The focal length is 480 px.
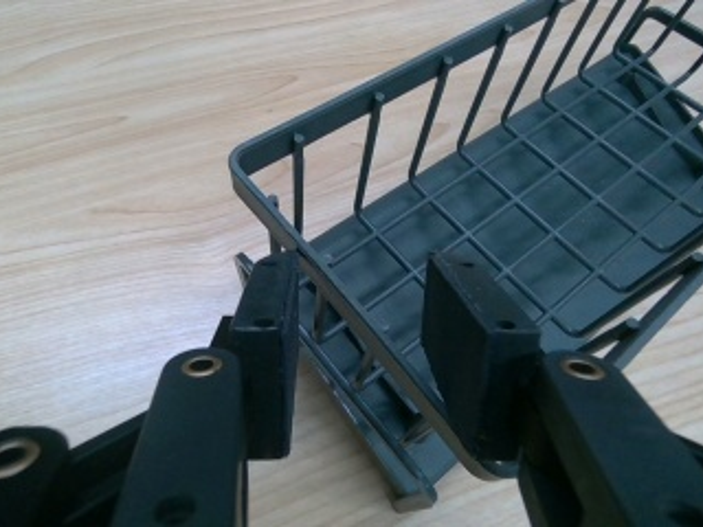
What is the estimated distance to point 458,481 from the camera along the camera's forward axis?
0.18 meters

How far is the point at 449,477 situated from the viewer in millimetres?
180

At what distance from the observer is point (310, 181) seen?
0.793 feet

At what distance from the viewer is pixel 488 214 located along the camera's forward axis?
0.20m

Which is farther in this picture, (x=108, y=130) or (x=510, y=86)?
(x=510, y=86)

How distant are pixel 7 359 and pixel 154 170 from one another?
4.28 inches

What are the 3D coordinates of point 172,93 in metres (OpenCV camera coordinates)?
(-0.101, -0.096, 0.262)

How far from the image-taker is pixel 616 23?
0.34 metres

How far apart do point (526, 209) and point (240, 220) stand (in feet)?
0.41

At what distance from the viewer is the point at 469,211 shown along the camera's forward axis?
0.20m

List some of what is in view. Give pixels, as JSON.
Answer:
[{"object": "basket", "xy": [554, 165]}]

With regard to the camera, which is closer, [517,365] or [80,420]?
[517,365]

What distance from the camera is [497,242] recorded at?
19.6cm

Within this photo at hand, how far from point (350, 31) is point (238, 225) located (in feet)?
0.53

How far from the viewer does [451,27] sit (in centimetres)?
31.6

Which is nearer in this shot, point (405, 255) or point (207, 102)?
point (405, 255)

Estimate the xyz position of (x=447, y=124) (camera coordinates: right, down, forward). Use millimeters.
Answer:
(53, -78, 271)

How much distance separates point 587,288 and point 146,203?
0.658 ft
